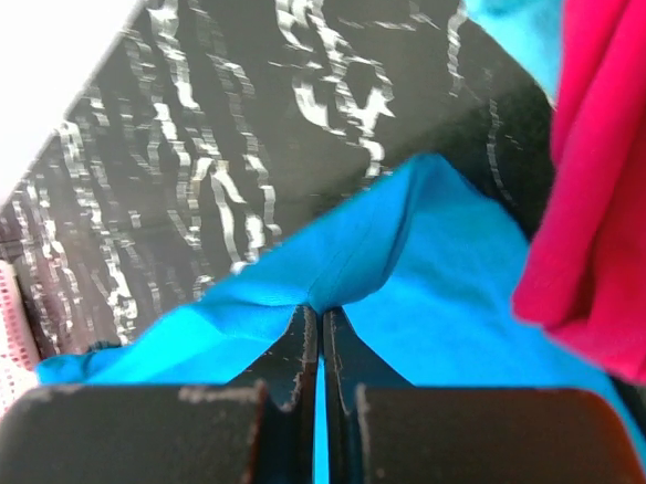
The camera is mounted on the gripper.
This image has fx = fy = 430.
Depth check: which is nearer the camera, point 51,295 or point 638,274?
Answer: point 638,274
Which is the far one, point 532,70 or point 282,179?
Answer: point 282,179
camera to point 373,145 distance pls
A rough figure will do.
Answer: 21 cm
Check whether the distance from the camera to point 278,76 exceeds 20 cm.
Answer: yes
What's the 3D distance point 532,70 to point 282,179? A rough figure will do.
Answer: 14 cm
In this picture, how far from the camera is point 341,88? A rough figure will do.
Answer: 21 cm
